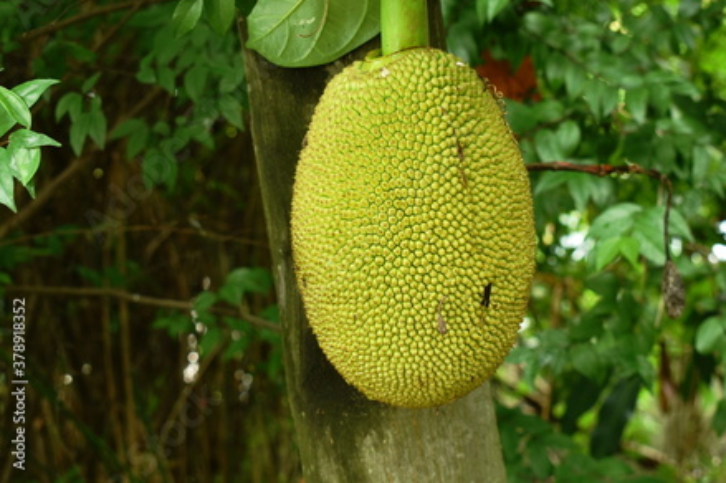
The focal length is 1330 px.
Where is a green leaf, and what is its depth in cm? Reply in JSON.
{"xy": [219, 5], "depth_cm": 121.3}
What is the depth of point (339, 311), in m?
1.177
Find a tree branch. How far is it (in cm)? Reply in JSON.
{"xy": [143, 300], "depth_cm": 184.2}
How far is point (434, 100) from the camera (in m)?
1.184
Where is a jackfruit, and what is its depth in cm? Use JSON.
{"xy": [414, 227], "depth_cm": 115.6}
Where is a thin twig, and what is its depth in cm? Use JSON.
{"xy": [88, 17], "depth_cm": 159.5}
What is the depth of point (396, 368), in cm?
116.6
